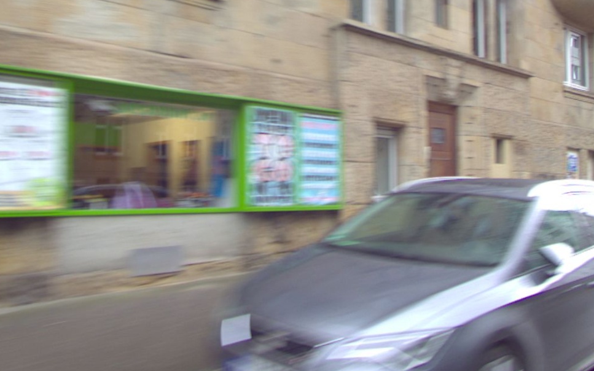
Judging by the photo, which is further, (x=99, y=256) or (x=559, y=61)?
(x=559, y=61)

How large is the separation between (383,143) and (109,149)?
5.59 metres

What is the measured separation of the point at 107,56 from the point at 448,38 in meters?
7.00

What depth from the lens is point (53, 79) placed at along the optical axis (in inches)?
239

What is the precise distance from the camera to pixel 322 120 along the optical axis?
873cm

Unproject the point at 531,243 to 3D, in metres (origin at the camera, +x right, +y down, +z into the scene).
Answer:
(1.73, 0.41, 4.68)

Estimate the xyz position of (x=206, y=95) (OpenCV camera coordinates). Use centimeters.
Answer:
(-113, -107, 744)

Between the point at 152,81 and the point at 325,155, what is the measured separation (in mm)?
2873

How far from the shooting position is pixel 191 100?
7355 millimetres

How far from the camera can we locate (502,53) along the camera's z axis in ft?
43.9

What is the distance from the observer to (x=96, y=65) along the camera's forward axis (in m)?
6.45

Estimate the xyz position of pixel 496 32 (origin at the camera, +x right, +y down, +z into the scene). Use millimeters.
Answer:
(4022, -2994, 12631)

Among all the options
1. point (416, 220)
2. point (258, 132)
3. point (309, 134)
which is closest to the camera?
point (416, 220)

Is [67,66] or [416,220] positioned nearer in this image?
[416,220]

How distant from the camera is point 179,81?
7.19 m

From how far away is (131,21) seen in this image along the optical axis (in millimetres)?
6825

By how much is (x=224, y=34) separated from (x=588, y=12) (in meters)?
11.0

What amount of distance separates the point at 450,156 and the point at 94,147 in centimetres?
695

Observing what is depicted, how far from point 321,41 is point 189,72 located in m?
2.52

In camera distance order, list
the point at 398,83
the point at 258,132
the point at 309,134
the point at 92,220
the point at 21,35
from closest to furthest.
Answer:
the point at 21,35 < the point at 92,220 < the point at 258,132 < the point at 309,134 < the point at 398,83

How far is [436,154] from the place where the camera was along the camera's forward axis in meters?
11.3

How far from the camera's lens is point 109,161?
12.3 m

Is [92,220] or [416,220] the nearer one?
[416,220]
